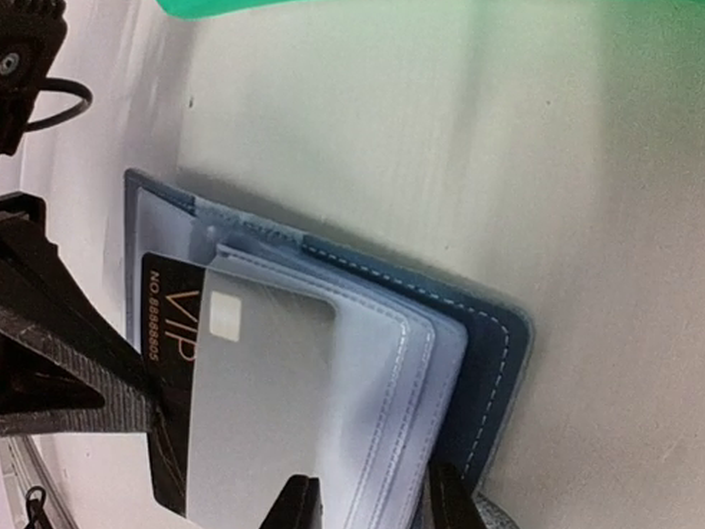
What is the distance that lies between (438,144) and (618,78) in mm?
39

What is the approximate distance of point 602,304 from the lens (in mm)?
78

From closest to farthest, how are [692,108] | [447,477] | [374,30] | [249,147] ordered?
[692,108] < [447,477] < [374,30] < [249,147]

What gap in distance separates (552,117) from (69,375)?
0.480ft

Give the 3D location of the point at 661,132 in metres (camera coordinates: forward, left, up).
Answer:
(0.069, -0.051, 0.021)

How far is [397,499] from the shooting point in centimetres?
9.8

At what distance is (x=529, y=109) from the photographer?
0.085 meters

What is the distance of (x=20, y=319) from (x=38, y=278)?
1.9 cm

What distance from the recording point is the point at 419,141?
0.101 meters

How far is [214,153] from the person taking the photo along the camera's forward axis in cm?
15.3

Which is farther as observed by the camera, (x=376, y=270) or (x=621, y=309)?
(x=376, y=270)

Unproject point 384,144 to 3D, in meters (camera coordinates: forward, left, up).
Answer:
(0.108, -0.007, 0.027)

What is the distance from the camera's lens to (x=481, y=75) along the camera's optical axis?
0.091 m

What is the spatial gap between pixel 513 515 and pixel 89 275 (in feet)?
0.777

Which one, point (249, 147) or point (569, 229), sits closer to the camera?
point (569, 229)

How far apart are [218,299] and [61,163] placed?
246 mm

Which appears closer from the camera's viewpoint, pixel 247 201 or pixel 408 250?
pixel 408 250

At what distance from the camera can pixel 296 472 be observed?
0.364 ft

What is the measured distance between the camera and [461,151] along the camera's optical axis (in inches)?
3.74

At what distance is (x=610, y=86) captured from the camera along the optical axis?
0.074 m

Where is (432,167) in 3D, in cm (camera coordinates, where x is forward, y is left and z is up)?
(10.0, -1.7, 2.0)

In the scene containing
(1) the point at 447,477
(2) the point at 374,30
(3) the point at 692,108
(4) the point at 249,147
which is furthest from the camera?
(4) the point at 249,147
